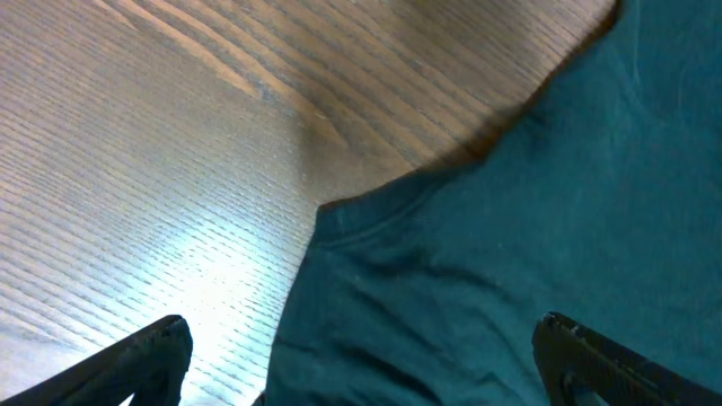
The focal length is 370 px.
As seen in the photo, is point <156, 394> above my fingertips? no
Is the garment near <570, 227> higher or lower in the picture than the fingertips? higher
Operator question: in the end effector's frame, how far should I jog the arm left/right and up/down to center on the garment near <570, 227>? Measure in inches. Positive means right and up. 5.7, -2.1
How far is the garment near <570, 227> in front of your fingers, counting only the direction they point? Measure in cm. 15.1
